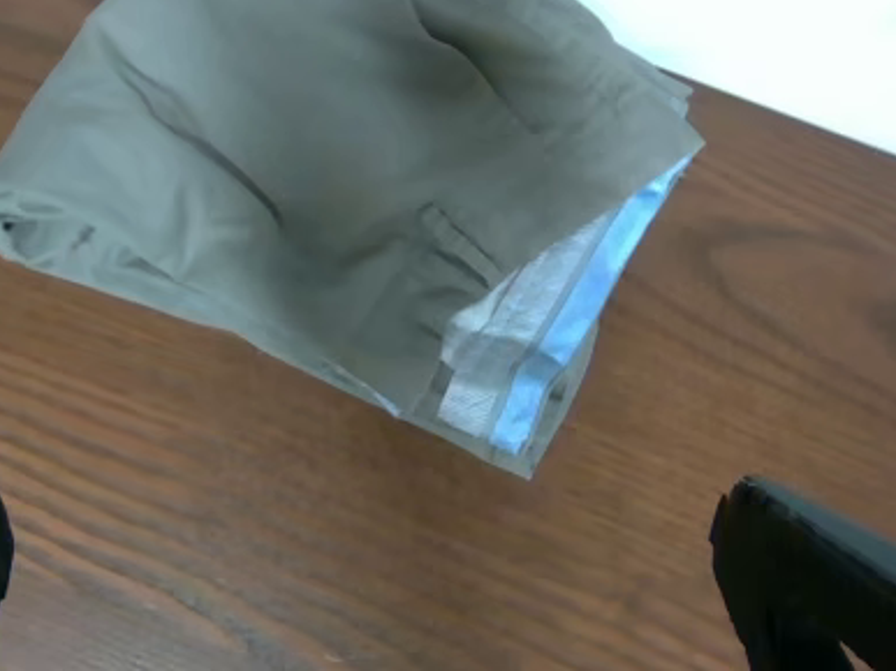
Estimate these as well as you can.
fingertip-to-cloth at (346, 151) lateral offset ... left 0.3 inches
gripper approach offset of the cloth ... 10.6 inches
